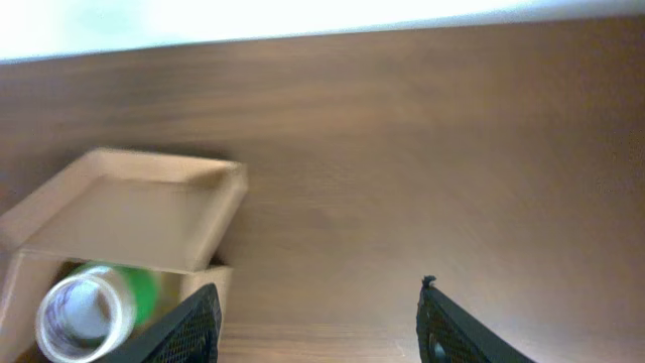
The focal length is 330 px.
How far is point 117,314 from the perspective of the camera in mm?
347

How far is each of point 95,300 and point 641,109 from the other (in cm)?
69.5

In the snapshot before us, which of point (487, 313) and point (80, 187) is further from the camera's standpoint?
point (80, 187)

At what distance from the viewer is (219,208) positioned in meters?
0.39

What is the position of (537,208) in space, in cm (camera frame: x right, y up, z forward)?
(26.2, -3.4, 39.0)

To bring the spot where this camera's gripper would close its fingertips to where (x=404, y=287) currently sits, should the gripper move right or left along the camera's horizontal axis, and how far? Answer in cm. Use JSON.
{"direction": "right", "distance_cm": 10.1}

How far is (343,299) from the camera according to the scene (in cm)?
39.2

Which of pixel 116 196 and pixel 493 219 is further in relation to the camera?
pixel 116 196

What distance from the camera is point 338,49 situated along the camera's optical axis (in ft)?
1.47

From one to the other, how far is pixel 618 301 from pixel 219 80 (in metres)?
0.56

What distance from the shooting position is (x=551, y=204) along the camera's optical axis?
15.31 inches

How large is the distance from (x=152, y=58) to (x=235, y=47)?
124 mm

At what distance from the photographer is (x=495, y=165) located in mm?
402

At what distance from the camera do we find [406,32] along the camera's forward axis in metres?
0.44

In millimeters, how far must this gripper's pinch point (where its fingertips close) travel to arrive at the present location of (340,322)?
324

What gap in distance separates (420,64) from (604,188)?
10.51 inches

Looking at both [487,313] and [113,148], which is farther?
[113,148]

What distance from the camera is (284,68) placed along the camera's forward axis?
0.45 m

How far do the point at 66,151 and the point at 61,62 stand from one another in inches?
5.56

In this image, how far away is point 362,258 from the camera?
1.307ft

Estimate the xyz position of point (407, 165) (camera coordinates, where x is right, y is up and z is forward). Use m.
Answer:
(0.111, 0.018, 0.412)

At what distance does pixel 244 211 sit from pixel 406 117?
242 millimetres

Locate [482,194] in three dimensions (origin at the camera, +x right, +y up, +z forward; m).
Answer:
(0.199, -0.017, 0.398)

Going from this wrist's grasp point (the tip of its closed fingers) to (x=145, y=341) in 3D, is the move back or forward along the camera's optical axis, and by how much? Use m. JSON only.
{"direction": "back", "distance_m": 0.032}

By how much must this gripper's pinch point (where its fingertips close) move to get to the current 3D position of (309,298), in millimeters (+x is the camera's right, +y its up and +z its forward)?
(-12, -109, 301)
